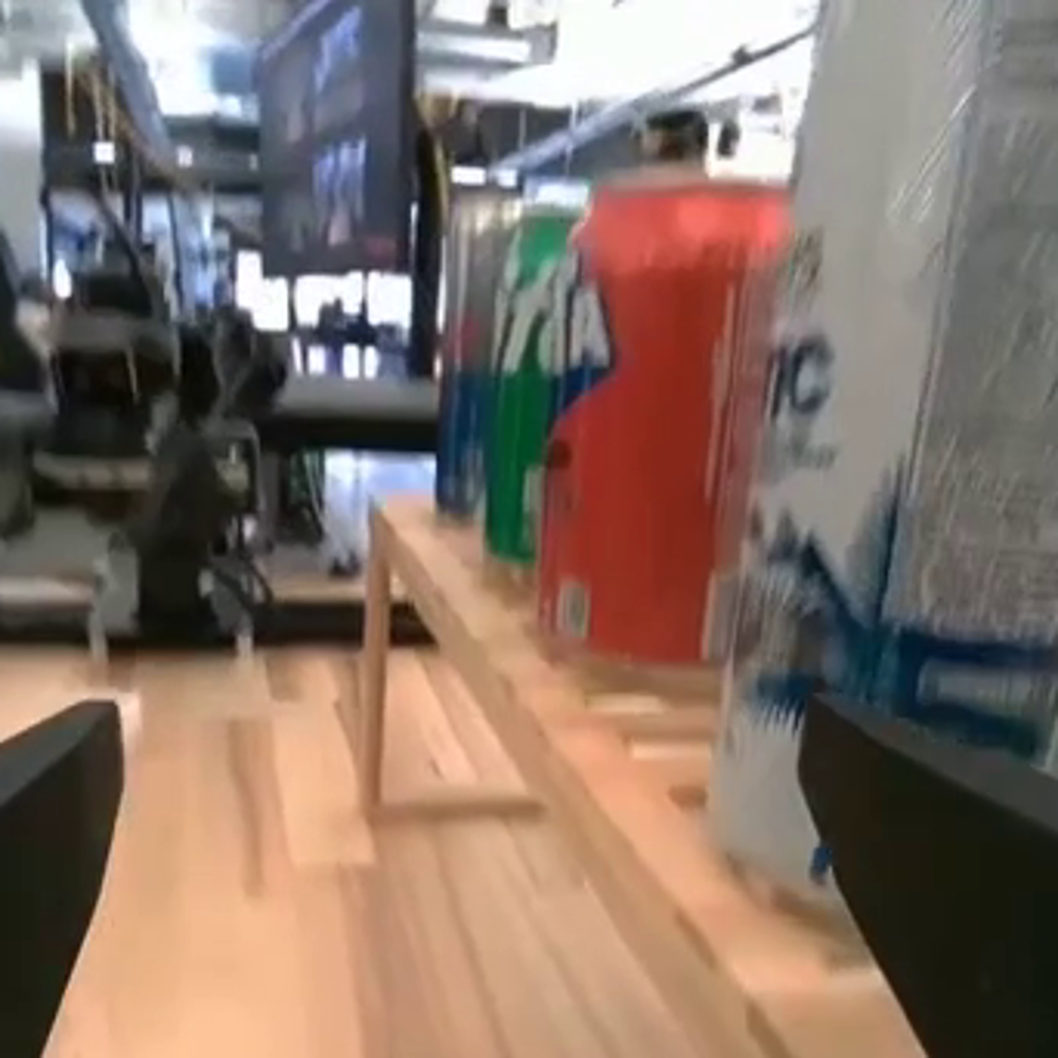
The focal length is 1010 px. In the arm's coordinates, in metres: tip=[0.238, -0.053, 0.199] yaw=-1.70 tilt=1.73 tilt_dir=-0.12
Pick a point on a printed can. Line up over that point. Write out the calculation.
Printed can: at (1010, 205)
Going straight down, the gripper lands: below the picture
Error right in the picture: about 0.072 m
Error up in the picture: about 0.041 m
Picture right, in the arm's axes = (cos(yaw), sin(yaw)) = (cos(-1.70), sin(-1.70)) = (-0.129, -0.992)
Picture up, in the arm's axes = (-sin(yaw), cos(yaw)) = (0.992, -0.129)
Move = error right * picture right + error up * picture up = 0.072 * (-0.129, -0.992) + 0.041 * (0.992, -0.129) = (0.031, -0.077) m
Goal = tip + move = (0.238, -0.053) + (0.031, -0.077) = (0.269, -0.130) m
Distance to move = sqrt(0.031^2 + (-0.077)^2) = 0.083 m
Lined up before moving (within 0.02 m)? 0.083 >= 0.02, so no
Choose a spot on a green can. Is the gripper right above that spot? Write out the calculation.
Green can: at (533, 261)
Going straight down, the gripper lands: below the picture
Error right in the picture: about 0.035 m
Error up in the picture: about 0.229 m
Picture right, in the arm's axes = (cos(yaw), sin(yaw)) = (cos(-1.70), sin(-1.70)) = (-0.129, -0.992)
Picture up, in the arm's axes = (-sin(yaw), cos(yaw)) = (0.992, -0.129)
Move = error right * picture right + error up * picture up = 0.035 * (-0.129, -0.992) + 0.229 * (0.992, -0.129) = (0.223, -0.064) m
Goal = tip + move = (0.238, -0.053) + (0.223, -0.064) = (0.461, -0.117) m
Distance to move = sqrt(0.223^2 + (-0.064)^2) = 0.232 m
Lined up (within 0.02 m)? 0.232 >= 0.02, so no
